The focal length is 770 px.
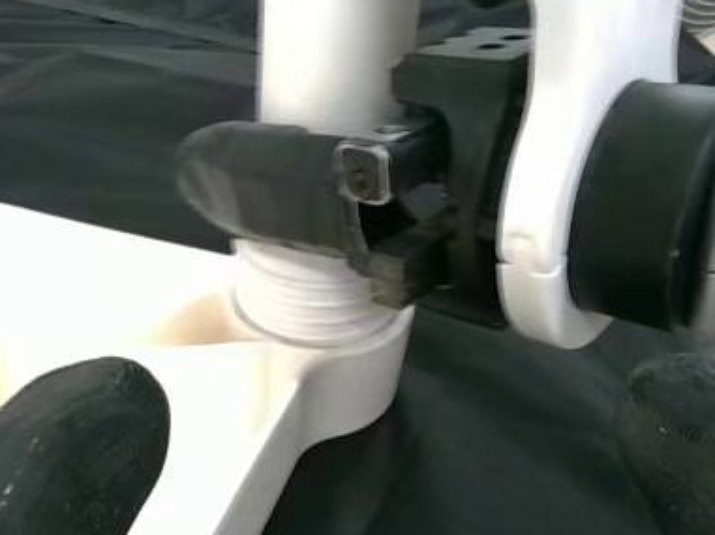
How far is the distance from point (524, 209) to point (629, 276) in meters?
0.019

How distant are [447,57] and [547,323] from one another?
0.047 metres

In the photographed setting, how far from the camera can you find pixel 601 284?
11.8 centimetres

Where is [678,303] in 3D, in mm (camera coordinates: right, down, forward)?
(48, 6, 115)

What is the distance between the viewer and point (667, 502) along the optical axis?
84mm

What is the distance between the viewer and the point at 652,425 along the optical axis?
90mm

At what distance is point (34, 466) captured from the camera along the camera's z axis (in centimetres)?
6.7

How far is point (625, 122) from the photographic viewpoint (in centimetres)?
11.5

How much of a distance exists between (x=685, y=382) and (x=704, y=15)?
471 mm

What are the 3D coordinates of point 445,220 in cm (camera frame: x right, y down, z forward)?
(1.5, -0.8, 13.2)

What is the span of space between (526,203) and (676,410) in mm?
43

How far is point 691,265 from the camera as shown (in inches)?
4.46

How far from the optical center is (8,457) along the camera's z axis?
0.219ft

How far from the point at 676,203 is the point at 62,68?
346mm

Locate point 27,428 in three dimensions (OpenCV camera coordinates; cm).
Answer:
(-3.2, 1.6, 7.2)

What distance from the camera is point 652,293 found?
4.51 inches

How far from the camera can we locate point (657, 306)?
0.379 ft
